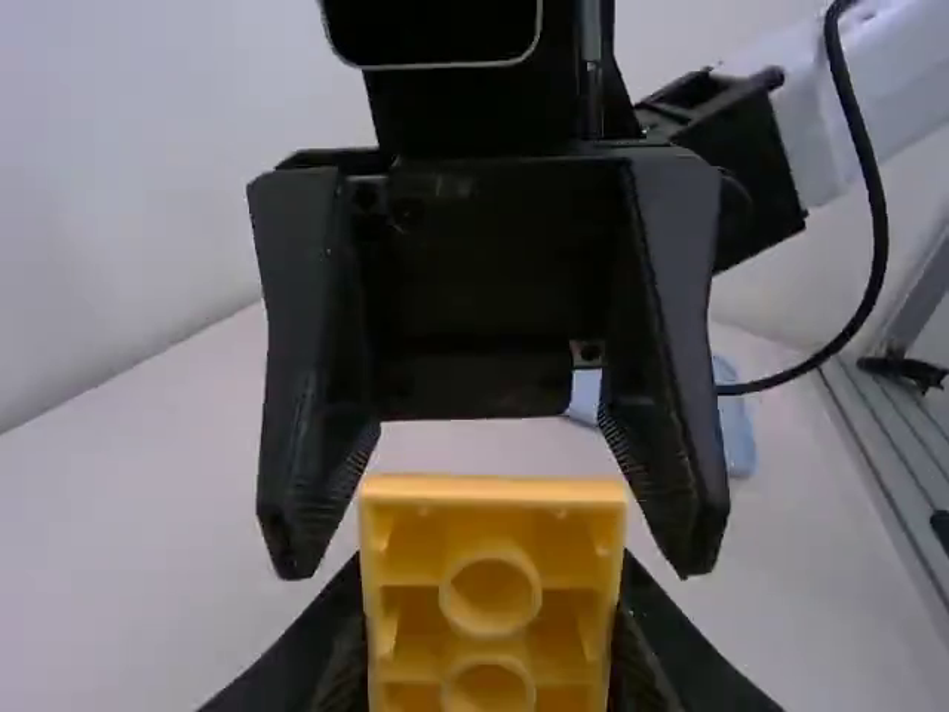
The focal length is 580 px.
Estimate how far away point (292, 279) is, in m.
0.099
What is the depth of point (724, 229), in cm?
21.5
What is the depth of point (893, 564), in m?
0.494
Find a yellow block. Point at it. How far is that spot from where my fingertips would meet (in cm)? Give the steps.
Where the fingertips would meet: at (490, 571), depth ≈ 9.5 cm
Yellow block: at (493, 556), depth ≈ 6.8 cm
Forward = object depth − fingertip depth = 6.8 − 9.5 = -2.7 cm
Right of the fingertips ≈ 0.0 cm
Down from the fingertips ≈ -1.2 cm
Straight-line distance = √(forward² + right² + down²) = √((-2.7)² + 0.0² + (-1.2)²) = 3.0 cm
